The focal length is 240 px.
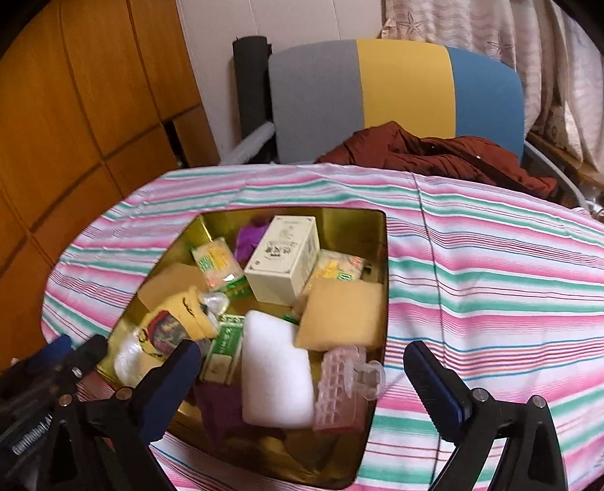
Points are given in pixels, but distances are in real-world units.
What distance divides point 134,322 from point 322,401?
23.3 cm

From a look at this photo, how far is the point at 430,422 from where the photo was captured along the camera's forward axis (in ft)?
0.45

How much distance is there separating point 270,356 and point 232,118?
1404 millimetres

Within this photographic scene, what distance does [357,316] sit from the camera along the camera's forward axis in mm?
179

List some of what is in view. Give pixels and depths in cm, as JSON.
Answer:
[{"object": "pink hair clip", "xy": [342, 388], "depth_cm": 14.1}, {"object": "sock", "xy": [176, 317], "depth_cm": 17.0}, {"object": "green packet", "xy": [223, 348], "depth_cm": 18.8}, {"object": "striped cloth", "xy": [481, 278], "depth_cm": 23.6}, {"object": "chair", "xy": [397, 83], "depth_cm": 73.0}, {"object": "cream box", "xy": [282, 258], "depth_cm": 24.0}]

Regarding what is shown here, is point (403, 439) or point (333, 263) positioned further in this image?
point (333, 263)

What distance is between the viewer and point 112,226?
1.733 ft

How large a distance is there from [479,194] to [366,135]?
320mm

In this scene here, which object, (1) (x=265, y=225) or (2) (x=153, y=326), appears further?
(1) (x=265, y=225)

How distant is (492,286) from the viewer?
0.732 ft

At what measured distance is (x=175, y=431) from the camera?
0.16 m

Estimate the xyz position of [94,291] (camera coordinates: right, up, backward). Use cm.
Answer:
(-40.3, -7.6, -34.0)

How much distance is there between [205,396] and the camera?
0.485 ft

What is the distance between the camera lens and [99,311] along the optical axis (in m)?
0.30

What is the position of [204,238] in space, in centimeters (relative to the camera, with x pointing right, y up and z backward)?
(-15.3, 1.4, -36.1)

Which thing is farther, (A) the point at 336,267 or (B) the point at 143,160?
(B) the point at 143,160

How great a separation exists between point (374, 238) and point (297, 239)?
101 mm

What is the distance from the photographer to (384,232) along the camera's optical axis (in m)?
0.26
